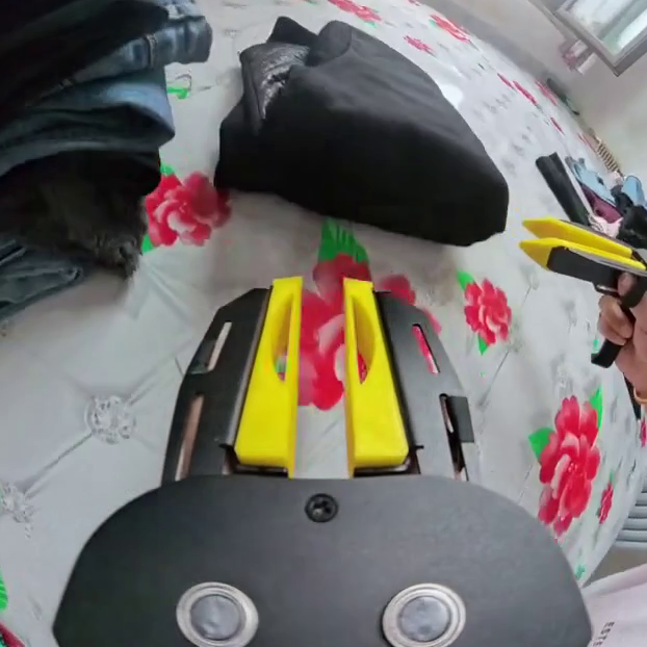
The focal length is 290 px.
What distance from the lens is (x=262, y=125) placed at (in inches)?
6.88

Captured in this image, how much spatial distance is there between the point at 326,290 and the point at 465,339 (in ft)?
0.486

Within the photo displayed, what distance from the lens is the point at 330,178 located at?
0.670 ft

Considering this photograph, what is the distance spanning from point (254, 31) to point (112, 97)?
376 millimetres

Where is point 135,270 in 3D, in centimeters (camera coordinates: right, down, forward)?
(-13.4, -3.4, 18.2)

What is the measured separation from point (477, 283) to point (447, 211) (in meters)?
0.104

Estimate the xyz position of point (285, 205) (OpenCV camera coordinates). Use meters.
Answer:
(-0.033, -0.101, 0.237)

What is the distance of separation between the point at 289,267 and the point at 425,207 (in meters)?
0.127

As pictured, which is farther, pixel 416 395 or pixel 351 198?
pixel 351 198

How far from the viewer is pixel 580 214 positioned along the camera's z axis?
45.9 centimetres

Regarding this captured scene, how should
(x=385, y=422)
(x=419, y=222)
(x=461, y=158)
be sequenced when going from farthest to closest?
(x=419, y=222) > (x=461, y=158) > (x=385, y=422)

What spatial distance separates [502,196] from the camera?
21.0 centimetres

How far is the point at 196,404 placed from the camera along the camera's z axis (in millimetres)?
75

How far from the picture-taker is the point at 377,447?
0.067 meters

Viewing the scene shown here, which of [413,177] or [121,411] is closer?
[121,411]

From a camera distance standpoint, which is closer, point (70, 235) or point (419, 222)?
point (70, 235)

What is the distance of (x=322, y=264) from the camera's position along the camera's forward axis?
9.23 inches

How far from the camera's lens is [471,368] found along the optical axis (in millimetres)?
261

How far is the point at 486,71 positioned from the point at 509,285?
819 mm

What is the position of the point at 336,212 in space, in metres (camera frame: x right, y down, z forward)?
(0.011, -0.095, 0.240)

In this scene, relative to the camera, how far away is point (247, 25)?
11.62 inches

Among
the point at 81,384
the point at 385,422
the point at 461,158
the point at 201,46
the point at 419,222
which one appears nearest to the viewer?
the point at 385,422

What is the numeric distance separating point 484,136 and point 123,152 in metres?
0.558
